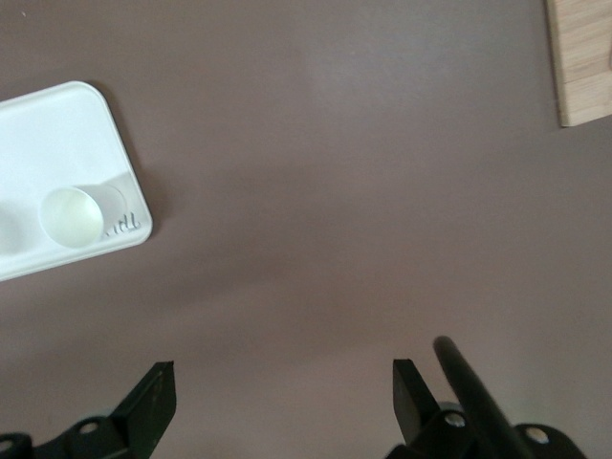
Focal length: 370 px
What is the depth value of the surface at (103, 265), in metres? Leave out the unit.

0.536

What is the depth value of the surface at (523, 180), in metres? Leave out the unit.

0.505

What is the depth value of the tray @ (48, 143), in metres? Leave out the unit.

0.482

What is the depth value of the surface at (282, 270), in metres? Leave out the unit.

0.541

